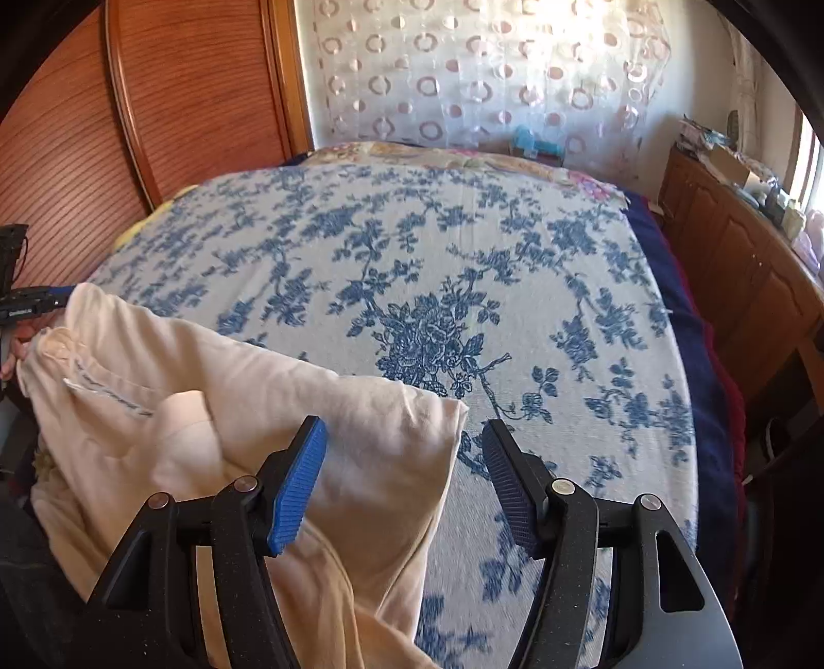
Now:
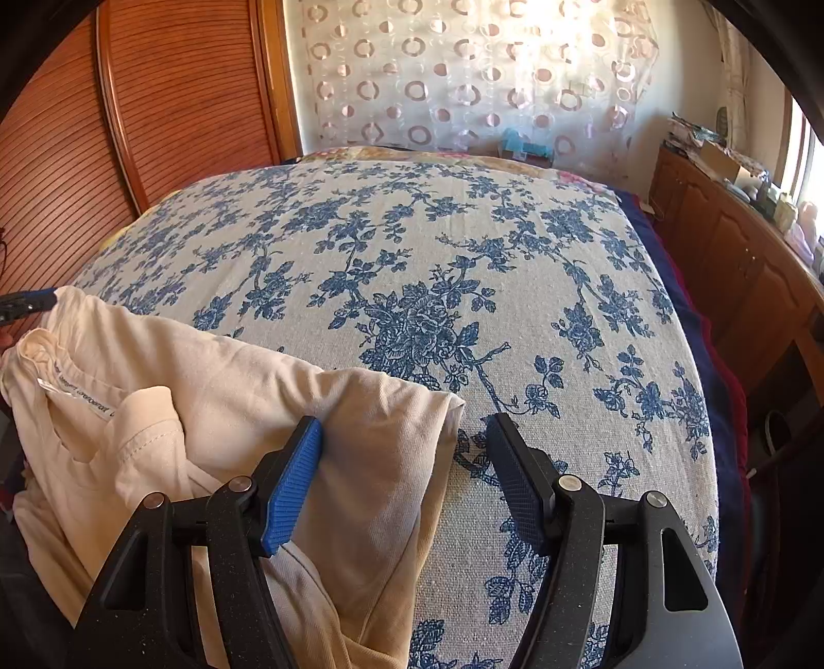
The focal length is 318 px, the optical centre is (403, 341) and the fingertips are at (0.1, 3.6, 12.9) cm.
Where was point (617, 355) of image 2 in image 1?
[609, 367]
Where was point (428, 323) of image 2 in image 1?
[438, 334]
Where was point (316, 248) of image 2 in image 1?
[333, 256]
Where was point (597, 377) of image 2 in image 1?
[589, 387]
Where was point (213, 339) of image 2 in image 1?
[236, 344]
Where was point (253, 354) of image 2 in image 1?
[273, 360]
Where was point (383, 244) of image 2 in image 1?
[397, 254]
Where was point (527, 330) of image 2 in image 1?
[527, 341]
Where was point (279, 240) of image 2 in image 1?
[297, 246]
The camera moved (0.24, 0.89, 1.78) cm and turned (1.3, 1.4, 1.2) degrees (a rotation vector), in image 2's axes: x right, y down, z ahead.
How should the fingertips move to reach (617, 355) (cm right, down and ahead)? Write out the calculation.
In image 1: (609, 367)
Lens distortion: large, but it has little effect on this depth
With the camera's turn undone = (609, 367) rotated by (-1.3, -1.4, -1.2) degrees = (599, 370)
Disparity in x = 599 - 617 = -18 px
Pixels from centre = 599 - 403 = 196 px
Depth = (focal length · move right - pixels from centre · move ahead) / disparity = (318 · 0.24 - 196 · 1.78) / (-18) = (76.32 - 348.88) / (-18) = -272.56 / (-18) = 15.1 cm
Right of the camera ≈ 12.2 cm
Down from the camera ≈ 0.9 cm
Offset = (right, down, depth) - fingertips = (12.2, 0.9, 15.1) - (0.1, 3.6, 12.9) = (12.1, -2.7, 2.2) cm
Between the fingers? no
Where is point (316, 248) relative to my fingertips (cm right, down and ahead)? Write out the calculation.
In image 1: (333, 256)
Lens distortion: too large to triangulate
Depth ≈ 22.5 cm
Right of the camera ≈ -6.5 cm
Down from the camera ≈ -6.9 cm
Offset = (right, down, depth) - fingertips = (-6.5, -6.9, 22.5) - (0.1, 3.6, 12.9) = (-6.6, -10.5, 9.6) cm
Between the fingers? no
